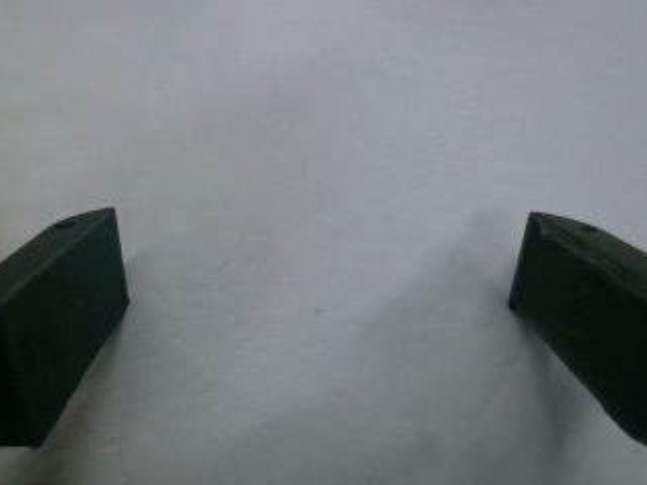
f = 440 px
Q1. Taking point column 368, row 281 as the closer one, how much farther is point column 625, row 39? Give it in inches.
A1. 1.6

Q2. i need the depth for point column 575, row 186
Give it in inches.
A2. 4.7

Q3. Let me know whether point column 25, row 437 is farther from the camera than 1 inch.
A3. yep

Q4. Going by depth from the camera, is point column 514, row 29 the nearer one relative to point column 366, row 338?
A4. nope

Q5. Say the depth of point column 160, row 197. Give it in inches.
A5. 4.2

Q6. Can you estimate how far point column 160, row 197 is from point column 25, row 437? Give it in inches.
A6. 2.4

